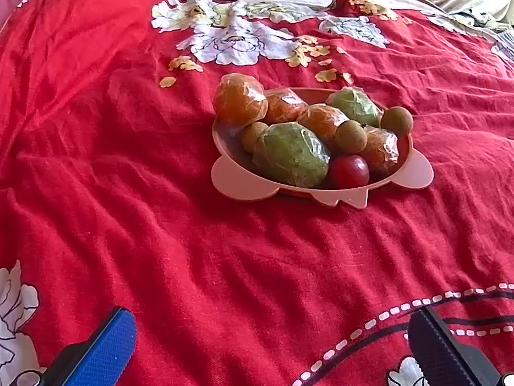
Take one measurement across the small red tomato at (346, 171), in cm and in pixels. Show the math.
Real size ≈ 2.9 cm
Opposite edges: (328, 174), (369, 169)
Apparent size = √((369 − 328)² + (174 − 169)²) = 41 px
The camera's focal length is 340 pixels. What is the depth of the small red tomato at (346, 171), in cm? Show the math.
Distance from the camera = focal length × real size ÷ apparent size = 340 × 2.9 ÷ 41 = 24.0 cm
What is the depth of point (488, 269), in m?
0.193
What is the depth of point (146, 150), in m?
0.244
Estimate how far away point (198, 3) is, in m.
0.474
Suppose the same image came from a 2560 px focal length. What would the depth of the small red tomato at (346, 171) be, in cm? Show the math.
Distance from the camera = focal length × real size ÷ apparent size = 2560 × 2.9 ÷ 41 = 181.1 cm
